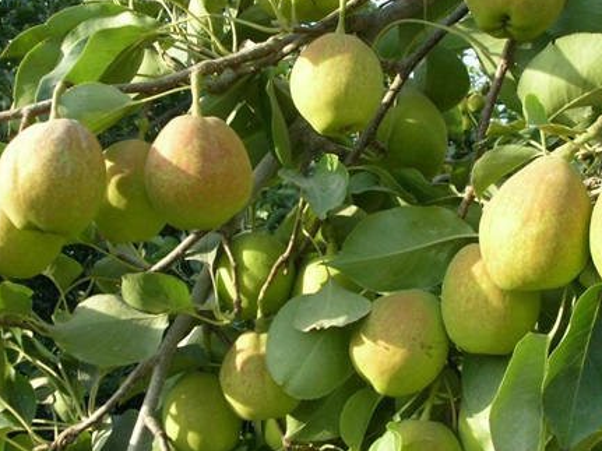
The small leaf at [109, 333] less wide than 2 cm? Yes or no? no
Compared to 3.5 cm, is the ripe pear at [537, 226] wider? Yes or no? yes
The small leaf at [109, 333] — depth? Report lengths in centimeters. about 87.3 cm
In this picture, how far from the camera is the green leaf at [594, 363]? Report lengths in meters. about 0.722 m
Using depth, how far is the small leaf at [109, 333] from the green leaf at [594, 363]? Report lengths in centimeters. about 32.3 cm
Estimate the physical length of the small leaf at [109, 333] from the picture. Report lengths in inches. about 2.9 in
